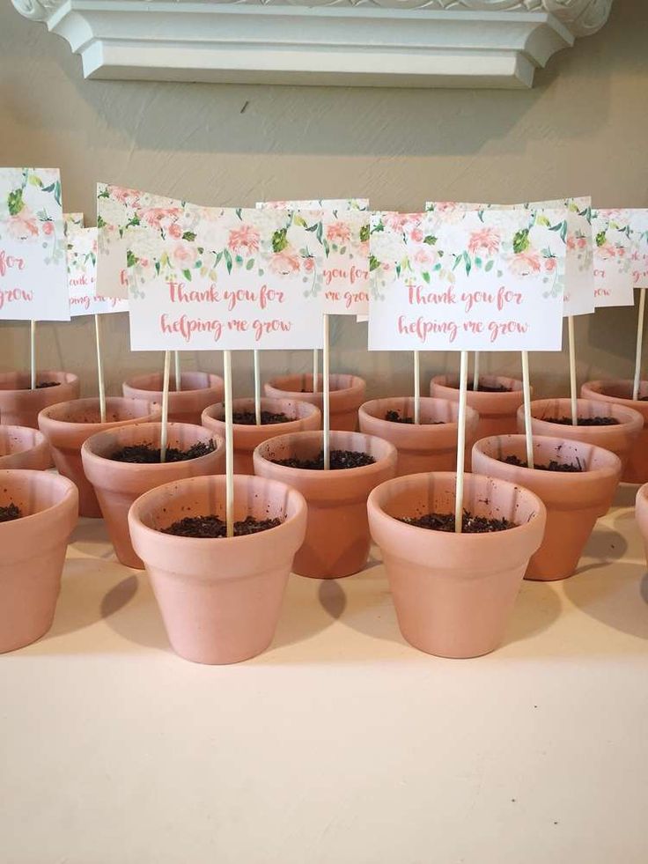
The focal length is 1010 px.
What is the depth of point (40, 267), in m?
0.528
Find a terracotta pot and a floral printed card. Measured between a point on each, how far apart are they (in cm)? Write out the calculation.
Terracotta pot: at (220, 569), depth ≈ 42.9 cm
Floral printed card: at (228, 281), depth ≈ 45.9 cm
Difference in the image plane ≈ 12.7 cm
Depth difference = 45.9 - 42.9 = 3.0 cm
Distance = √(difference in the image plane² + depth difference²) = √(12.7² + 3.0²) = 13.0 cm
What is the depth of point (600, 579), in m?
0.527
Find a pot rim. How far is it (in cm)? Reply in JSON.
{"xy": [219, 541], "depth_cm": 42.7}
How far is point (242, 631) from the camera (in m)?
0.446
